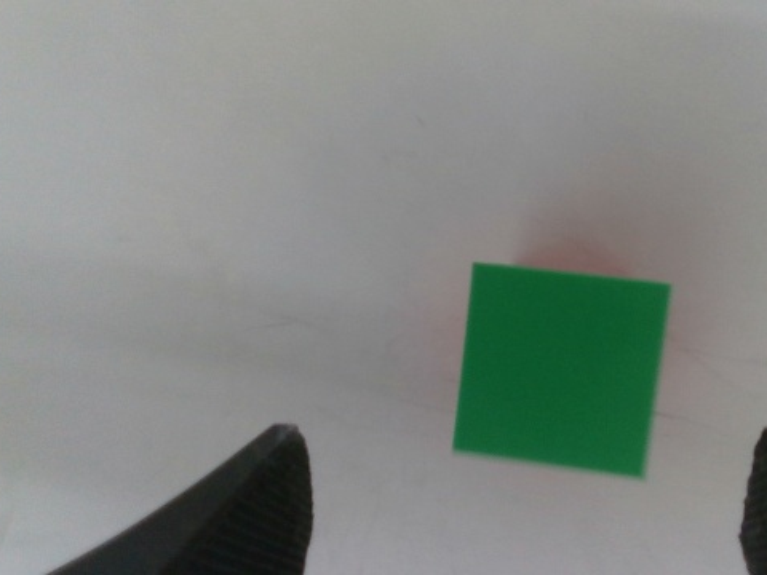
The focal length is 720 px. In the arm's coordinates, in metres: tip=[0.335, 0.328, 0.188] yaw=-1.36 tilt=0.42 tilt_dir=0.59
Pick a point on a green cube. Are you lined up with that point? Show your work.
Green cube: pixel (563, 371)
Spot straight below the gripper: (556, 420)
Offset right in the image: about 0.002 m
Offset up in the image: about 0.012 m
Image right, in the arm's axes = (cos(yaw), sin(yaw)) = (cos(-1.36), sin(-1.36)) = (0.209, -0.978)
Image up, in the arm's axes = (-sin(yaw), cos(yaw)) = (0.978, 0.209)
Move = offset right * image right + offset up * image up = 0.002 * (0.209, -0.978) + 0.012 * (0.978, 0.209) = (0.012, 0.001) m
New position = tip + move = (0.335, 0.328) + (0.012, 0.001) = (0.347, 0.329) m
Distance to move = sqrt(0.012^2 + 0.001^2) = 0.012 m
Lined up (within 0.02 m)? 0.012 < 0.02, so yes
